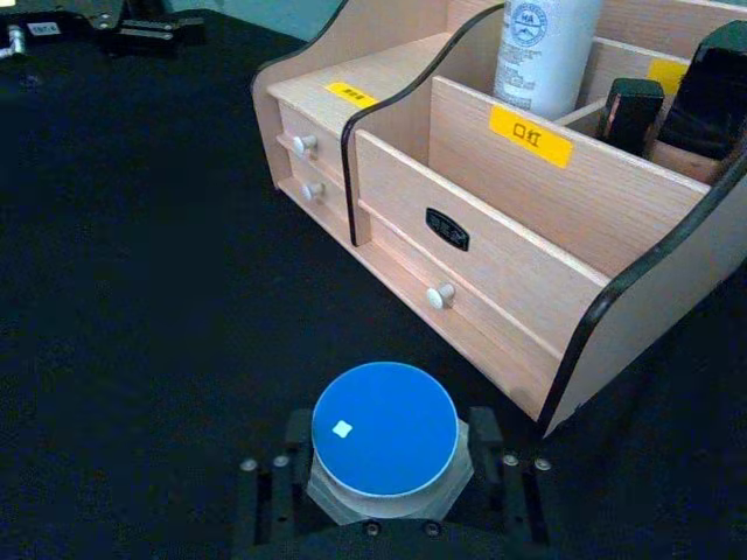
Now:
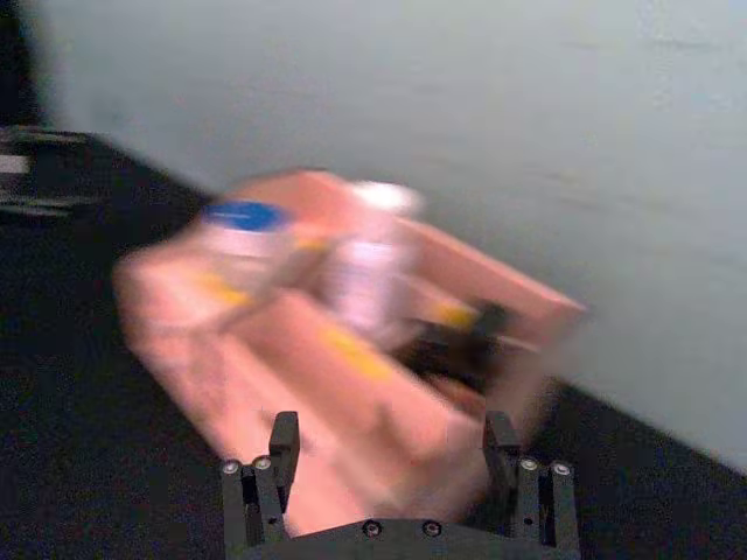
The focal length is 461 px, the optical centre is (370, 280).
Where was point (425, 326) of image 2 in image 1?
[631, 82]
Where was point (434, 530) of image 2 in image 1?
on the gripper
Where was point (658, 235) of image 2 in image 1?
out of view
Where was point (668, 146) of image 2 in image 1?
out of view
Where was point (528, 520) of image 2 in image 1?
on the gripper
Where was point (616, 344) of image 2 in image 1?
out of view
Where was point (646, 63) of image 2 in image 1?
out of view
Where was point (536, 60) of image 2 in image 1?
out of view
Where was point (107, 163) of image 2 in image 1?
[221, 32]
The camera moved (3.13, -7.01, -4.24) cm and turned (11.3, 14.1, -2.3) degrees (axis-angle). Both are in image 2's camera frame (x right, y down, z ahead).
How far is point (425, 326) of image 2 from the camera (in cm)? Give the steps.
Same point in image 1: (631, 82)
Lens distortion: small
With the camera's turn undone = (631, 82) rotated by (-11.3, -14.1, 2.3) degrees = (492, 203)
Parallax in y = 203 - 326 = -123 px
Pixels from centre = 203 - 280 = -77 px
Depth = (focal length * move down - pixels from centre * move ahead) / parallax = (461 * (-7.01) - (-77) * (-4.24)) / (-123) = (-3231.61 - 326.48) / (-123) = -3558.09 / (-123) = 28.9 cm
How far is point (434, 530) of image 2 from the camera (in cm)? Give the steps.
Same point in image 1: it moves with the camera, so can't triangulate
Depth: about 10.3 cm
